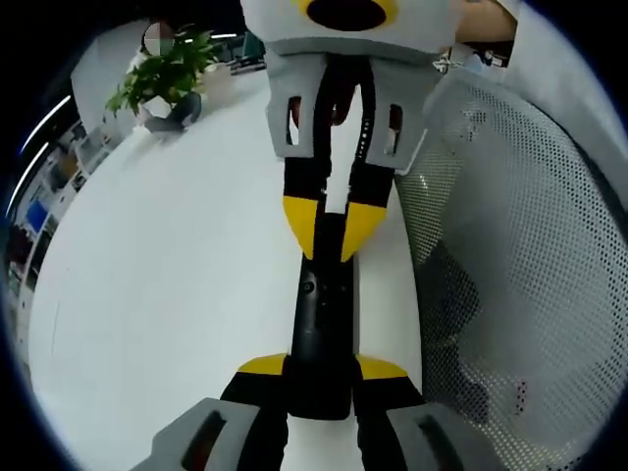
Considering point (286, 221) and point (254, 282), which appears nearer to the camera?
point (254, 282)

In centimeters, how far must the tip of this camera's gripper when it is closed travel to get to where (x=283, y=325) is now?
3.2

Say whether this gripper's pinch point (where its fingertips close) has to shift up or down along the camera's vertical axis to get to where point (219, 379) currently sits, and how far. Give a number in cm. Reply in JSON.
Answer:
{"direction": "down", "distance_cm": 4.2}

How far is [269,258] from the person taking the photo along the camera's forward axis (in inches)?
6.73

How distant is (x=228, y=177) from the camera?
0.772ft

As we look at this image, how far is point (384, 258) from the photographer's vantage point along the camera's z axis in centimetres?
16.9

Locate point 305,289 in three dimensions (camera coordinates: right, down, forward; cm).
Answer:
(-1.3, 2.5, 13.9)

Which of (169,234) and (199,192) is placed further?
(199,192)

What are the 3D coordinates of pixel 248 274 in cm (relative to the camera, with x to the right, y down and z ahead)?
(-6.3, 1.7, 16.3)

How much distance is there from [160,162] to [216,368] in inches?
15.88

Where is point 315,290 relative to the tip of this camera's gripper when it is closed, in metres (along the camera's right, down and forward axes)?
(-0.004, -0.025, 0.013)

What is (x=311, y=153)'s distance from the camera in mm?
107

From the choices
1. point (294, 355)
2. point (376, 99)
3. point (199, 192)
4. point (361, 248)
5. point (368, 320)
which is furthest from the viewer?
point (199, 192)

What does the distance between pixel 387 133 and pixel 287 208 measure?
2.94 inches

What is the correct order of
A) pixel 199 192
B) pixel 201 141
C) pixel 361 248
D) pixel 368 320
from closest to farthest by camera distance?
1. pixel 368 320
2. pixel 361 248
3. pixel 199 192
4. pixel 201 141

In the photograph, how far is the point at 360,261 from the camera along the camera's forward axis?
0.168 m

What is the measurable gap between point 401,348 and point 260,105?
0.555 metres

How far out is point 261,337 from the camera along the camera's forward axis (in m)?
0.137

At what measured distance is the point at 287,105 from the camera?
0.301ft

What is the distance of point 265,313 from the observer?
0.146 metres

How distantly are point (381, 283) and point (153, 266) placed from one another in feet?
0.747

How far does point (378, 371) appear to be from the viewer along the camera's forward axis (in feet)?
0.282

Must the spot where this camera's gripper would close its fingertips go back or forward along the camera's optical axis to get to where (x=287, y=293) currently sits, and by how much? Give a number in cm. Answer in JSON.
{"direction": "forward", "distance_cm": 3.0}

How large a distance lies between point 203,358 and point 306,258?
0.114 meters

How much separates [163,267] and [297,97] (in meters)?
0.196

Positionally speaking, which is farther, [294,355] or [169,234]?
[169,234]

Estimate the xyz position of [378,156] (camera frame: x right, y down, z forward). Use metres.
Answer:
(0.029, -0.053, 0.102)
